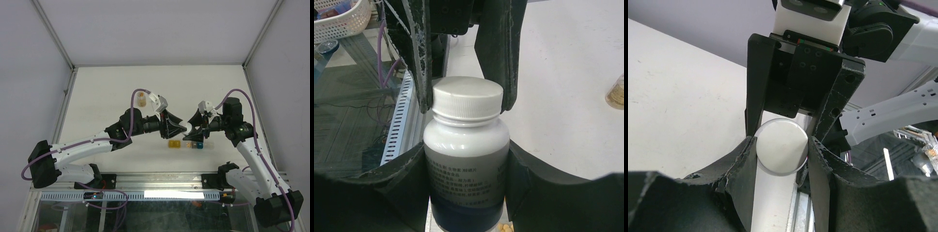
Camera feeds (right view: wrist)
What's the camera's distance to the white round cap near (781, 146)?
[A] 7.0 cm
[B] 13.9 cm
[B]
